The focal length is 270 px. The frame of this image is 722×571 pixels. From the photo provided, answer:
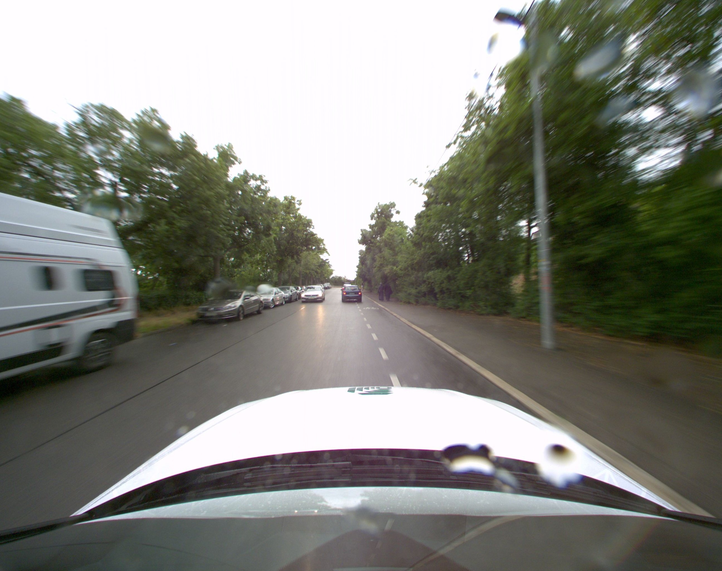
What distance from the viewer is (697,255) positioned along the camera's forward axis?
5.83 meters

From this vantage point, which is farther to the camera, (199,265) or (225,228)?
(199,265)

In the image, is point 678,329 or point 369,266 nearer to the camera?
point 678,329

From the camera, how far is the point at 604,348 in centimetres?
579

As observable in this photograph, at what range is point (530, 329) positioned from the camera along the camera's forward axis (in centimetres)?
825

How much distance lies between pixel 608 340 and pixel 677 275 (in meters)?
1.92

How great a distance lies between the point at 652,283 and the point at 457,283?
8.74m

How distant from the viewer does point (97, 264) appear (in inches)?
207

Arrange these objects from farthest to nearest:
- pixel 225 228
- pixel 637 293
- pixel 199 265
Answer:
pixel 199 265 → pixel 225 228 → pixel 637 293

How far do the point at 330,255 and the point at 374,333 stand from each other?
54.0 m

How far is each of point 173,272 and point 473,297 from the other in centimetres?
2050

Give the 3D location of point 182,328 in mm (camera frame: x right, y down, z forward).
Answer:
(-7255, 1727, 10685)

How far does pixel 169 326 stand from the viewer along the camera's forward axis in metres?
10.4

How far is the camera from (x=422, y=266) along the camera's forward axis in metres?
18.9

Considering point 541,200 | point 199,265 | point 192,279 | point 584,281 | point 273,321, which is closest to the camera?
point 541,200

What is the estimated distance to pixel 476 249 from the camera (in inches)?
568

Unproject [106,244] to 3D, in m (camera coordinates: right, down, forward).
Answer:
(-5.43, -0.81, 5.65)

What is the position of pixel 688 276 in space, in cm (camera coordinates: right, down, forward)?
(680, -15, 570)

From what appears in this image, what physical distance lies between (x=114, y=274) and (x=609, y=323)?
12.0 m

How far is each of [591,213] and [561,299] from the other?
8.86 feet

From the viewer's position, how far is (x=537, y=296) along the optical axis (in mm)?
10120

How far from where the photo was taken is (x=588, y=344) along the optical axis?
20.5 feet

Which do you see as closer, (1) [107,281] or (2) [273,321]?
(1) [107,281]
